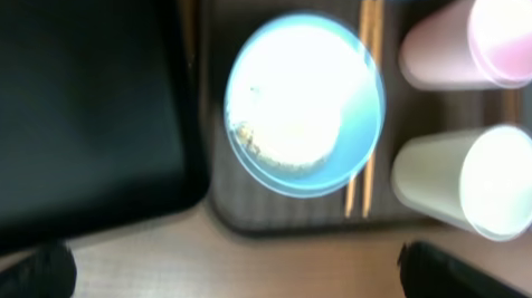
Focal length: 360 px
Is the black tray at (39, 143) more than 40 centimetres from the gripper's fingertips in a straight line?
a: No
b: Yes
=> a: No
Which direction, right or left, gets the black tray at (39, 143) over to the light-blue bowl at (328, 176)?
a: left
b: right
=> b: right
